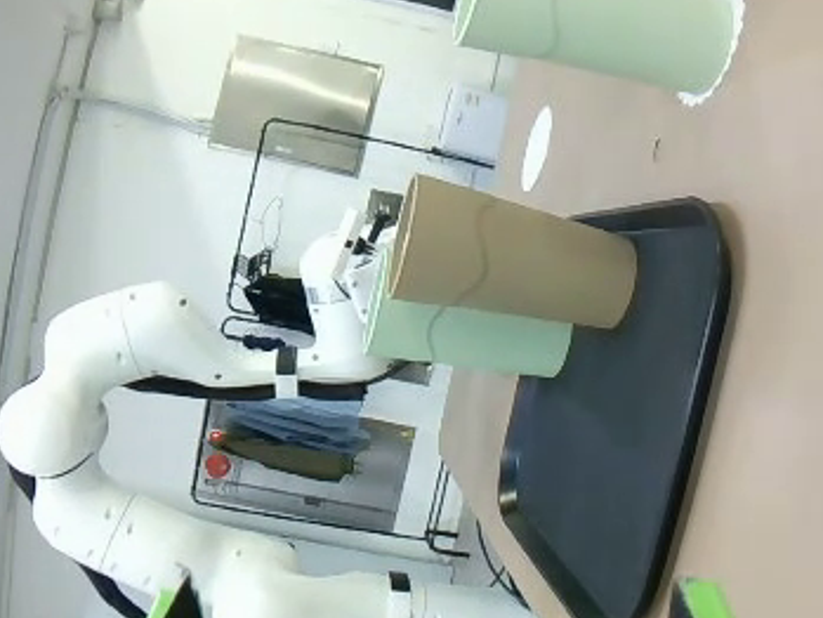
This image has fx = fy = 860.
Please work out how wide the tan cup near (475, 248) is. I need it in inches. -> About 2.7 in, judging by the image.
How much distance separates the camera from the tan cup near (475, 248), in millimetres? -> It's about 532 mm away.
